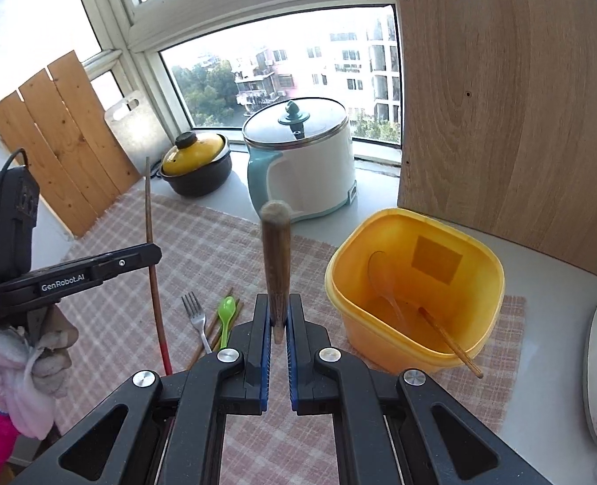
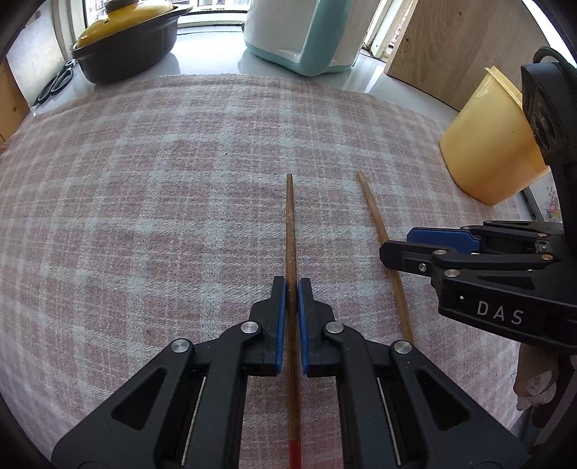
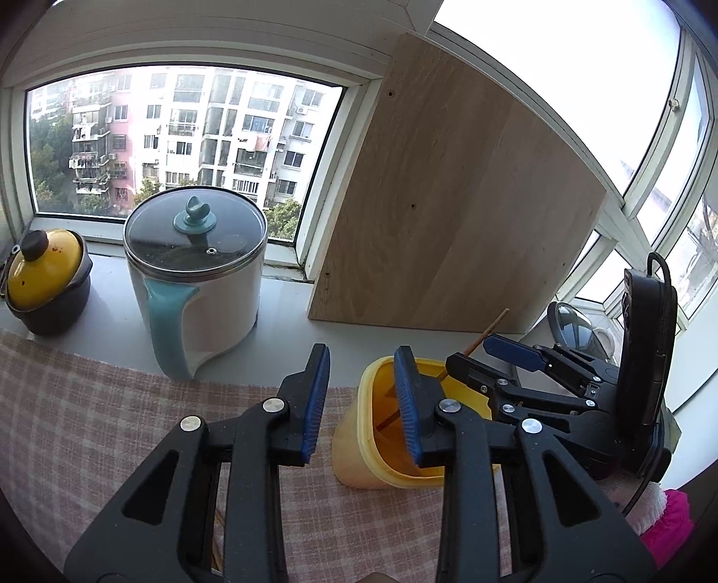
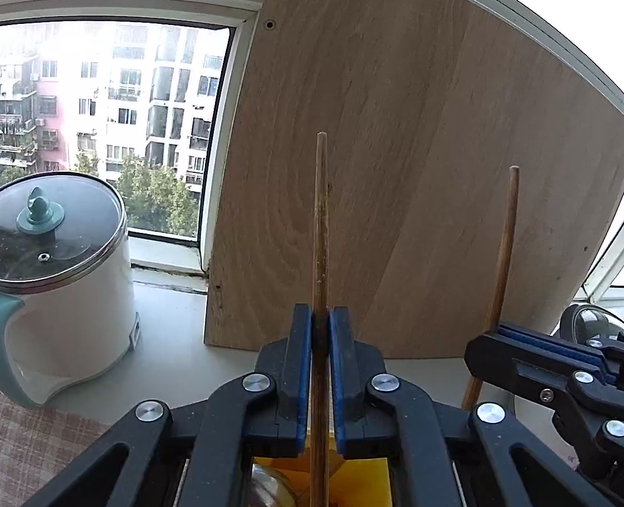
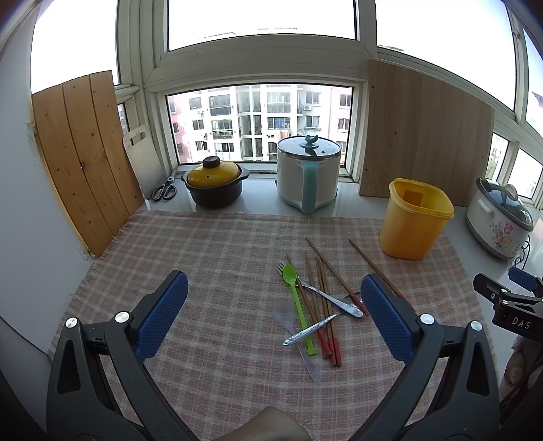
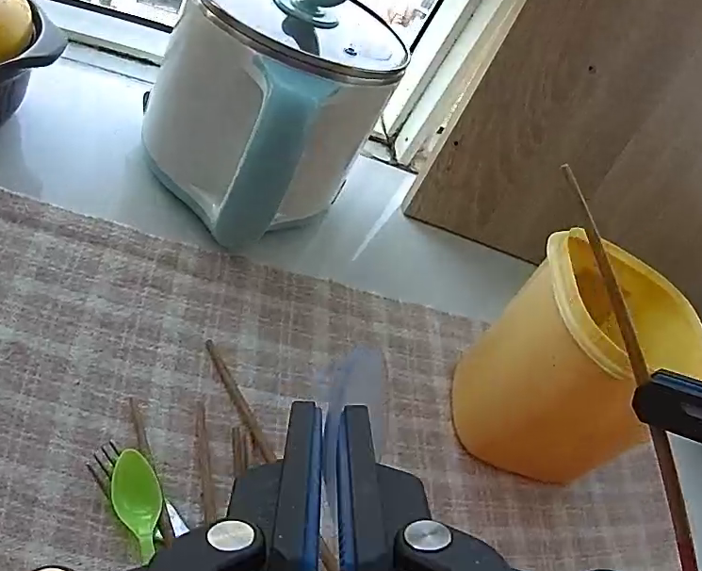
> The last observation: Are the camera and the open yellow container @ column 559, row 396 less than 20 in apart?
yes
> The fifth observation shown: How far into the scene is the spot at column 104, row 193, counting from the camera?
16.5 in
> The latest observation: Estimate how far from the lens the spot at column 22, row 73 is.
13.4 in
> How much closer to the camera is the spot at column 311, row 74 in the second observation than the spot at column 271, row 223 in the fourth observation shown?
3.8 in
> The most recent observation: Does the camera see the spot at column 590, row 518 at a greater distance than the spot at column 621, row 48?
no
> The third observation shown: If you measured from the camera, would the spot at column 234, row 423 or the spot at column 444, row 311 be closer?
the spot at column 234, row 423
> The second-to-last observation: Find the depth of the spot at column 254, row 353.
10.3 in
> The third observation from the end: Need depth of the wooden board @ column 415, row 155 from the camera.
11.3 in
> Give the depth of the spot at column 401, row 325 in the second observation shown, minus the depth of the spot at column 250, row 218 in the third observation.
-6.3 in
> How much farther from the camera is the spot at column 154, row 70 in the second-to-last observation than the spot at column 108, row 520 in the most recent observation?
8.8 in
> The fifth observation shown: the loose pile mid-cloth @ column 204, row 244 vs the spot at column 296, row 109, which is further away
the spot at column 296, row 109
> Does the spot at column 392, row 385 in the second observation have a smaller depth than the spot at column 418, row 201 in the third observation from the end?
yes
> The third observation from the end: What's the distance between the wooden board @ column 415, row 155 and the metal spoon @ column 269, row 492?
11.3 in
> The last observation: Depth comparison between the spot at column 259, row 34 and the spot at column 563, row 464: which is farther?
the spot at column 563, row 464
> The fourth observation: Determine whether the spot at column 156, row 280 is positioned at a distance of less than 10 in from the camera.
no
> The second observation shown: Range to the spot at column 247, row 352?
2.7 in
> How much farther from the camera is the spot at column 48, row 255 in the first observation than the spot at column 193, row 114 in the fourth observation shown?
5.7 in
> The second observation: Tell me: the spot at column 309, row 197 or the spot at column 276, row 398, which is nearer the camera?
the spot at column 276, row 398
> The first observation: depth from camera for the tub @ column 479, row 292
8.4 in
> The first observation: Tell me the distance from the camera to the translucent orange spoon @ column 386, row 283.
11.2 in
